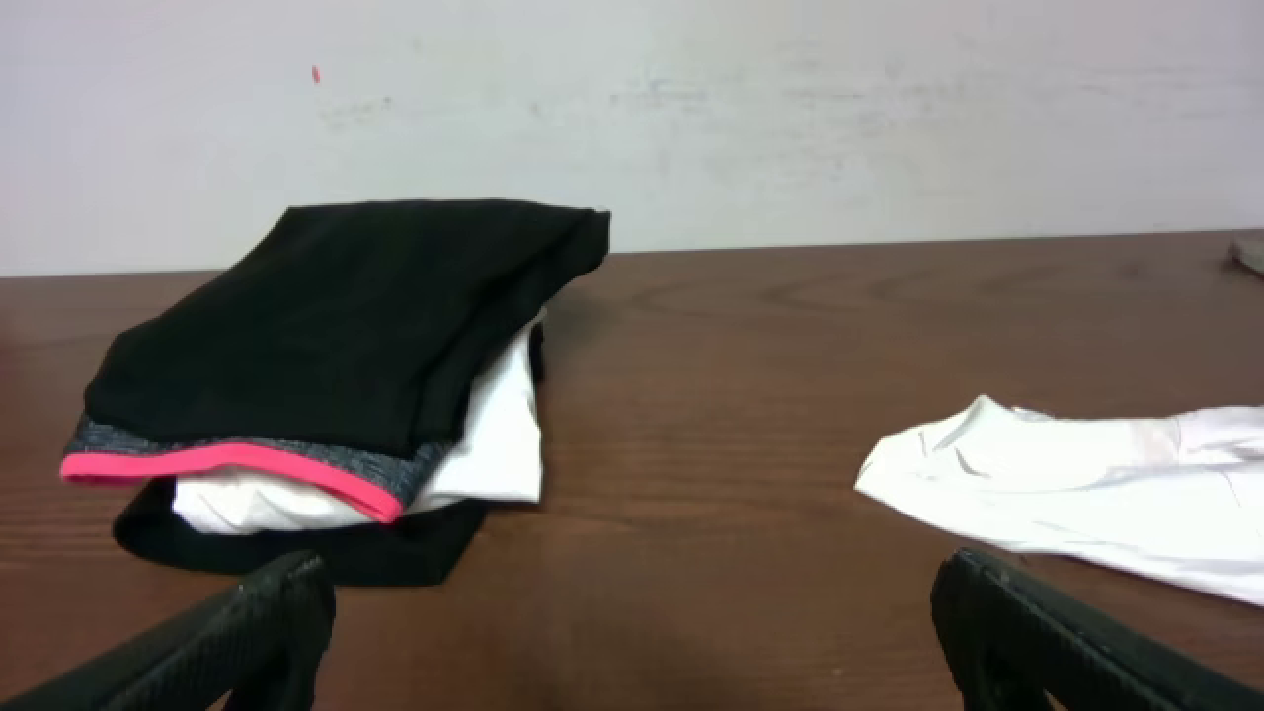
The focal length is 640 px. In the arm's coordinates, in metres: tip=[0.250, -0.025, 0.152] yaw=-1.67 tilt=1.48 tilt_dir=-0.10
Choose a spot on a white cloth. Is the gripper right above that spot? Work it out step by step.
White cloth: at (1130, 494)
Where the gripper would land: below the picture
Offset right in the picture ~ 0.247 m
Offset up in the picture ~ 0.169 m
Picture right, in the arm's axes = (cos(yaw), sin(yaw)) = (cos(-1.67), sin(-1.67)) = (-0.099, -0.995)
Picture up, in the arm's axes = (-sin(yaw), cos(yaw)) = (0.995, -0.099)
Move = offset right * picture right + offset up * picture up = 0.247 * (-0.099, -0.995) + 0.169 * (0.995, -0.099) = (0.144, -0.262) m
Target = tip + move = (0.250, -0.025) + (0.144, -0.262) = (0.394, -0.287) m
Distance to move = sqrt(0.144**2 + (-0.262)**2) = 0.299 m
Lined up (within 0.02 m)? 0.299 >= 0.02, so no
